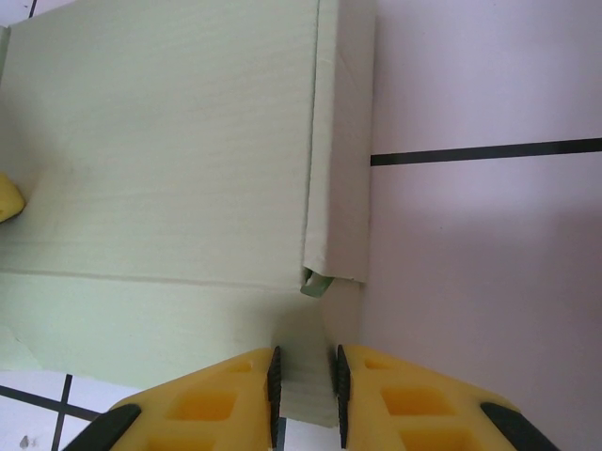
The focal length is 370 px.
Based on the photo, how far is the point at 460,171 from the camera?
0.113m

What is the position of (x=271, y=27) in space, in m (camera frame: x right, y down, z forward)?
(-0.008, -0.057, 0.103)

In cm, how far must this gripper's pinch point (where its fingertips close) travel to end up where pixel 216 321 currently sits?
2.7

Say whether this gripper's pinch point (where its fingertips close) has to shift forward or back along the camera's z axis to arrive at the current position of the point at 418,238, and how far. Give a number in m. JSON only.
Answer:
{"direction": "forward", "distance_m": 0.021}

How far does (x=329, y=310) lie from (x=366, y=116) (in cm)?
6.3

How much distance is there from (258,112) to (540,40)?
89 millimetres

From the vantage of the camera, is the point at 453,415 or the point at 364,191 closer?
the point at 453,415

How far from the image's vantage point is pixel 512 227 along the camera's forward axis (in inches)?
4.10

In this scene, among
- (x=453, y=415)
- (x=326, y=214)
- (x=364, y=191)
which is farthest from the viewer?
(x=364, y=191)

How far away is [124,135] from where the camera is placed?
0.123 meters

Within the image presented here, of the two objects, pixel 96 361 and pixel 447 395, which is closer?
pixel 447 395

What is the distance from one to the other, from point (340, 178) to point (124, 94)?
83 millimetres

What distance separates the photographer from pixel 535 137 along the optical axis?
0.107 m

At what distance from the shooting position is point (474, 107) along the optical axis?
0.380ft

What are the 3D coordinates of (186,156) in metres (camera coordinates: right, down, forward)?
(-0.034, -0.022, 0.109)

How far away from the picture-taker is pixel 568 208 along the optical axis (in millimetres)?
100

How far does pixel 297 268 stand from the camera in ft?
0.287

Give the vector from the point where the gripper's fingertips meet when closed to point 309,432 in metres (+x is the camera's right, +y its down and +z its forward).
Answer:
(0.001, 0.028, 0.020)

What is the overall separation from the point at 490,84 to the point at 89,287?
0.141 m

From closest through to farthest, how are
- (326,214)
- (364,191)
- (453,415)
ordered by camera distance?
(453,415) < (326,214) < (364,191)

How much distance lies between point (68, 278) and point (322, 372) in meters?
0.087

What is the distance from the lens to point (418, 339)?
107 mm

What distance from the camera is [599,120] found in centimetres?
10.2

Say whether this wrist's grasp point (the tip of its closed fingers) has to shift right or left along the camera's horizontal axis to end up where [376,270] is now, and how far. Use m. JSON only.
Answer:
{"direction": "right", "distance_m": 0.022}

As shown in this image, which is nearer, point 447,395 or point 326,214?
point 447,395

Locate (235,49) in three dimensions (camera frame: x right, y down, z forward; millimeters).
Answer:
(-19, -53, 108)

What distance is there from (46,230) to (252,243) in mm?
84
